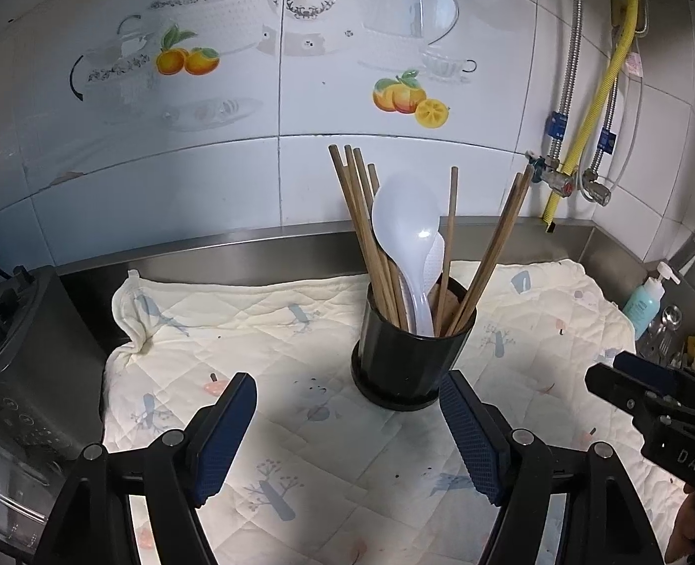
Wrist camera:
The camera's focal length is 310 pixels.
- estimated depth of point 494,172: 0.39 m
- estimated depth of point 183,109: 0.24 m
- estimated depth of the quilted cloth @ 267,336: 0.36 m
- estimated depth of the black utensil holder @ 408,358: 0.25 m
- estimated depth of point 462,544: 0.18 m
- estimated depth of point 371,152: 0.33 m
